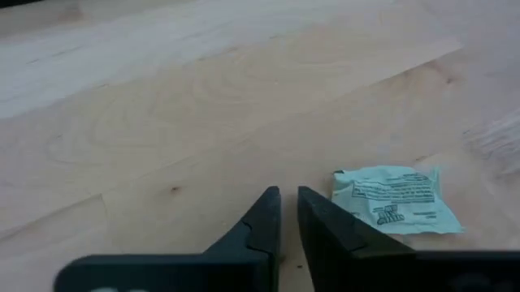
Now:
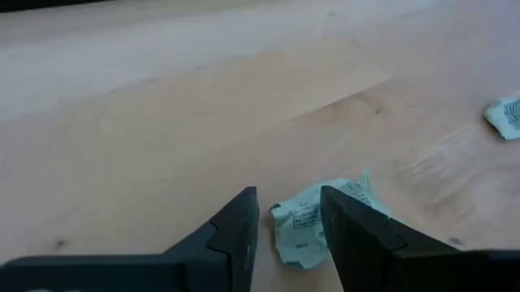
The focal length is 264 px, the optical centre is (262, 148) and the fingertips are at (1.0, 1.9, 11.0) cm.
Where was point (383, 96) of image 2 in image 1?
[455, 66]
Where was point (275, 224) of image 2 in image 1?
[335, 186]
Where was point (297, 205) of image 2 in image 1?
[359, 177]
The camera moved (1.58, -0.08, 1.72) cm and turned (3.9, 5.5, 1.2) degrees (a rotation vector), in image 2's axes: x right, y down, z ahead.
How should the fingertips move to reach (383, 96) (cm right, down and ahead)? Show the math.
Match in image 1: (455, 66)
Lens distortion: too large to triangulate
Estimated depth: about 15.9 cm
Right of the camera = (x - centre x) * depth / focal length = (383 - 262) * 15.9 / 264 = 7.3 cm
Down from the camera = (y - centre y) * depth / focal length = (96 - 148) * 15.9 / 264 = -3.1 cm
Offset = (right, down, depth) - fingertips = (7.3, -3.1, 15.9) - (1.0, 1.9, 11.0) = (6.3, -5.0, 4.9) cm
If I closed now, would that point be between the fingertips? no
